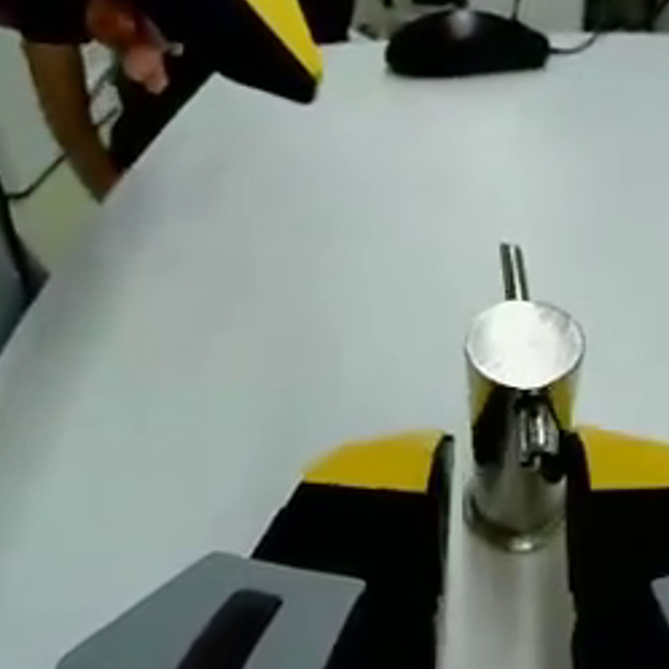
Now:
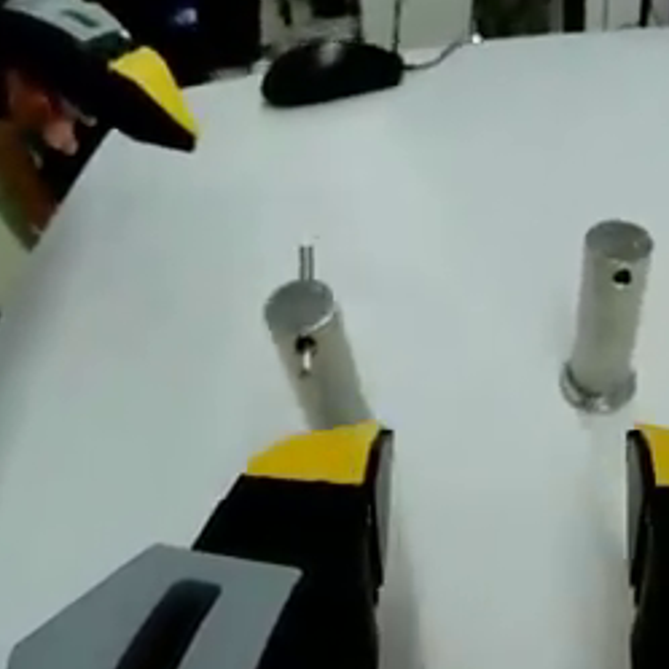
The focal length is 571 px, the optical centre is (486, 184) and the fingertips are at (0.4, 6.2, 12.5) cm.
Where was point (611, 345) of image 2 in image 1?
out of view
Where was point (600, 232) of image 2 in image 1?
out of view
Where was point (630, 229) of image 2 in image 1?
out of view
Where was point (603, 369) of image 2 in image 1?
out of view
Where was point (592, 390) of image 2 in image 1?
out of view
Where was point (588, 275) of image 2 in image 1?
out of view
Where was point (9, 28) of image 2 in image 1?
out of view
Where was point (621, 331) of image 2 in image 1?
out of view
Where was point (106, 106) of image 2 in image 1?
[197, 31]
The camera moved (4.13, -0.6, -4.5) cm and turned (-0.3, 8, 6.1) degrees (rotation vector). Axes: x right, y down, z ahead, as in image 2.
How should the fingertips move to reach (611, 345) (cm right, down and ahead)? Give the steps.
Same point in image 1: out of view, so can't triangulate
Estimated depth ~ 16.5 cm
Right of the camera ~ 3.8 cm
Down from the camera ~ 4.9 cm
Offset = (right, down, depth) - fingertips = (3.8, 4.9, 16.5) - (0.4, 6.2, 12.5) = (3.4, -1.3, 4.0) cm
Between the fingers? no
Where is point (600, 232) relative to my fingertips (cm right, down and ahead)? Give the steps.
Same point in image 1: out of view, so can't triangulate
Estimated depth ~ 15.8 cm
Right of the camera = (x - centre x) * depth / focal length = (600 - 486) * 15.8 / 571 = 3.2 cm
Down from the camera = (y - centre y) * depth / focal length = (232 - 184) * 15.8 / 571 = 1.3 cm
Offset = (right, down, depth) - fingertips = (3.2, 1.3, 15.8) - (0.4, 6.2, 12.5) = (2.8, -4.9, 3.3) cm
Between the fingers? no
